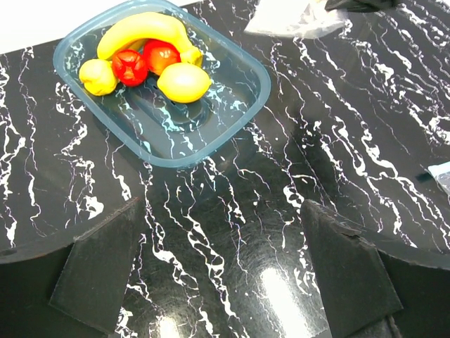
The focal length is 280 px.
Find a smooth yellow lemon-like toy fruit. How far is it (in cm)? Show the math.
Location: (183, 82)
Edge pixels: (164, 69), (202, 95)
Apparent size = sqrt((202 - 164)^2 + (95 - 69)^2) = 46 px
True size: about 7.6 cm
Distance = focal length * true size / apparent size = 280 * 7.6 / 46 = 46.3 cm
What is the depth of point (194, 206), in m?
0.431
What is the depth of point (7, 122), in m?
0.499
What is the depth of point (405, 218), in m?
0.421
